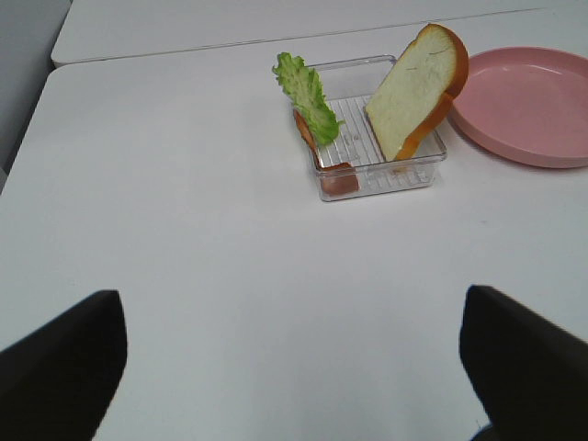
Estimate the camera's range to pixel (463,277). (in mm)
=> 409 millimetres
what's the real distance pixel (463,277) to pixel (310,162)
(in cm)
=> 20.7 centimetres
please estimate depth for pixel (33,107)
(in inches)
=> 26.0 inches
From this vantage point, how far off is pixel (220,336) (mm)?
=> 385 millimetres
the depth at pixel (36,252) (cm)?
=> 45.6 centimetres
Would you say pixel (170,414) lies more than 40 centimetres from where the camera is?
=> no
